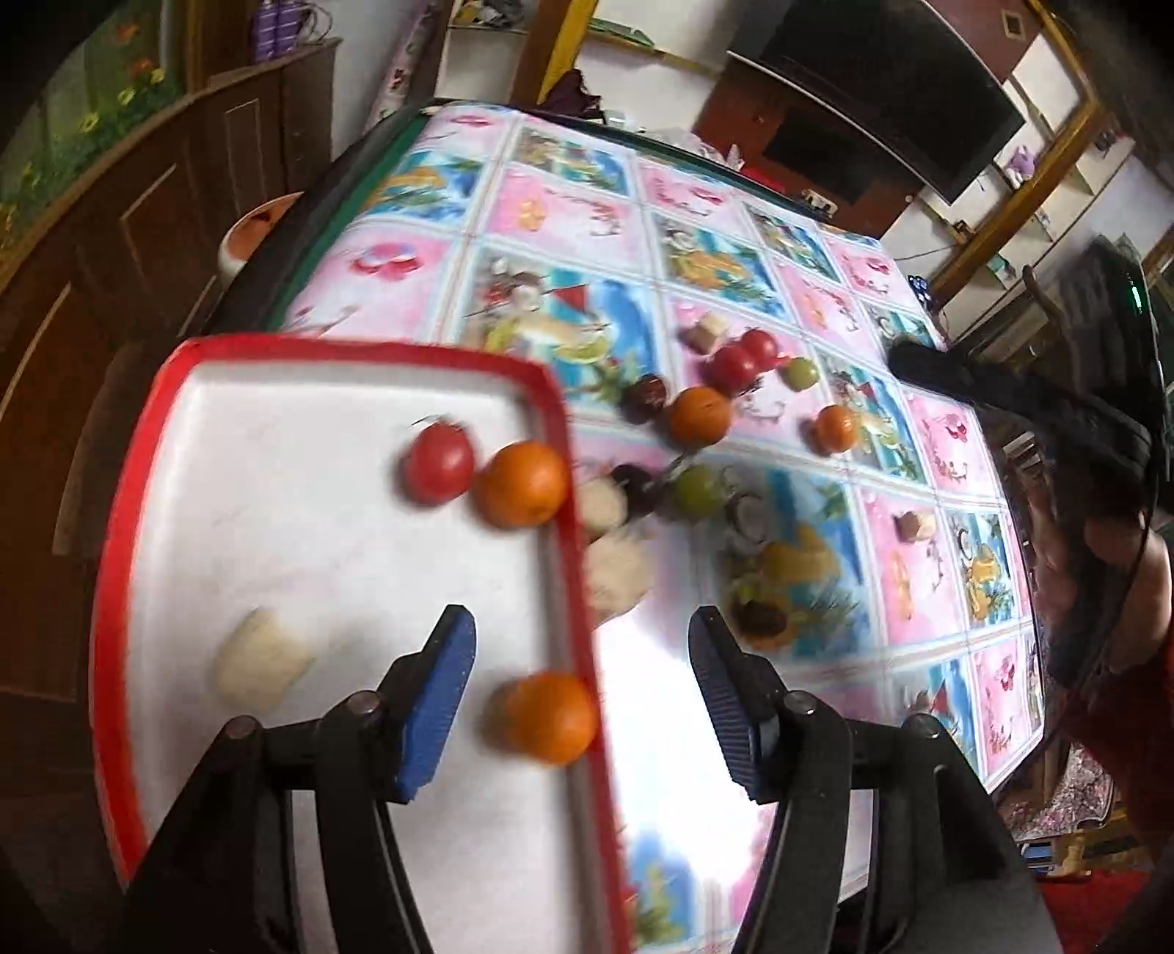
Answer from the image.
**After the wrist spins the camera half a turn around its viewing axis, where would the green round fruit @ (800,372) be relative to the tomato @ (438,461): right or left?**
left

**A hand reaching in from which edge of the photo is less likely to knock the red-rimmed white tray @ (258,472), left or right?**
right

**If the two objects were slid sideways until they lined up along the camera's line of sight, which would block the other from view, the green round fruit @ (800,372) or the dark fruit @ (637,485)?**
the dark fruit

**If air were blown at the green round fruit @ (800,372) from the photo's middle outward, which way would the green round fruit @ (800,372) be pushed, right or left?**
right

